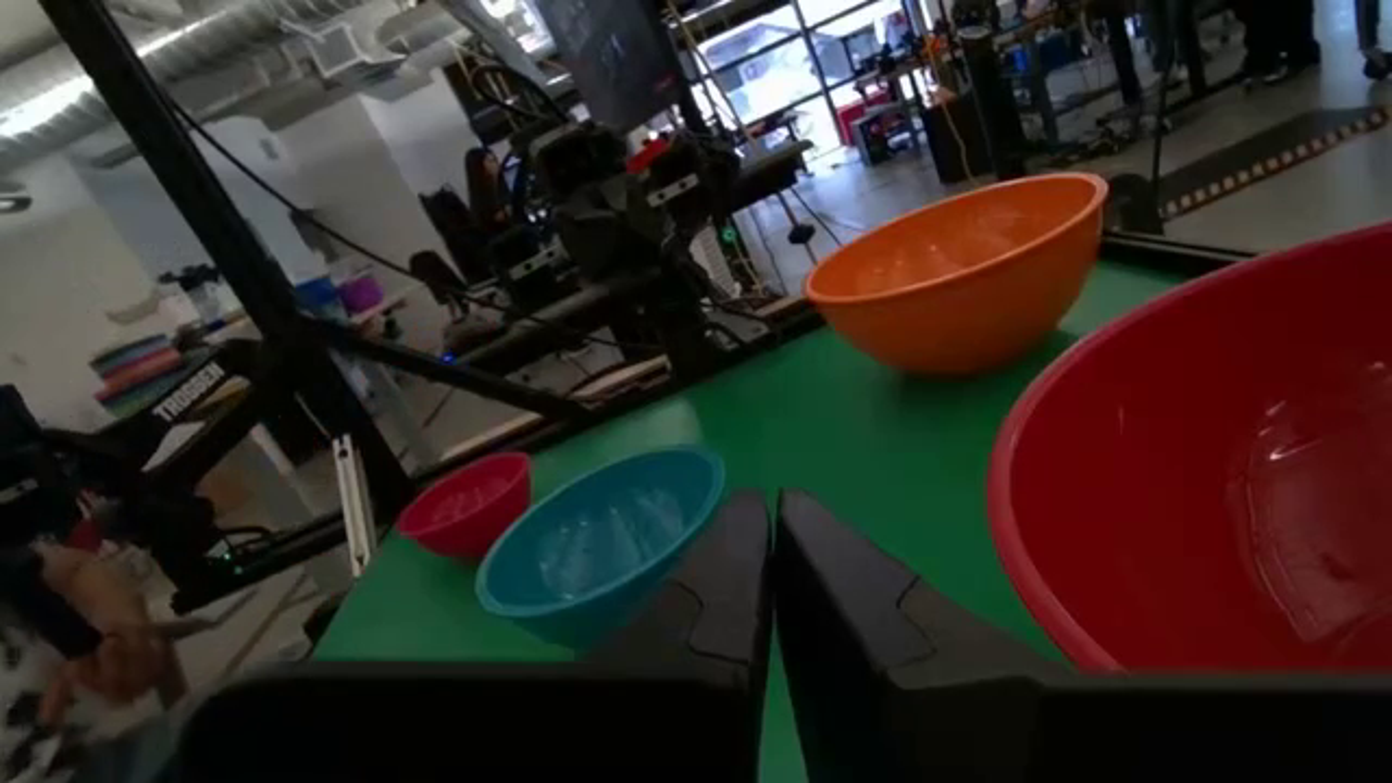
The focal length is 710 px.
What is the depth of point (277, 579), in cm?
80.4
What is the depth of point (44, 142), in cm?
285.9
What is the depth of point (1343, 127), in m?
2.469
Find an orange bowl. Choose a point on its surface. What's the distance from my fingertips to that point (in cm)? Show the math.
Where the fingertips would meet: at (767, 515), depth ≈ 10.9 cm
Orange bowl: at (949, 290), depth ≈ 43.2 cm
Ahead = object depth - fingertip depth = 43.2 - 10.9 = 32.3 cm
Right of the fingertips ≈ 14.3 cm
Down from the fingertips ≈ -8.2 cm
Distance = √(ahead² + right² + down²) = √(32.3² + 14.3² + (-8.2)²) = 36.3 cm
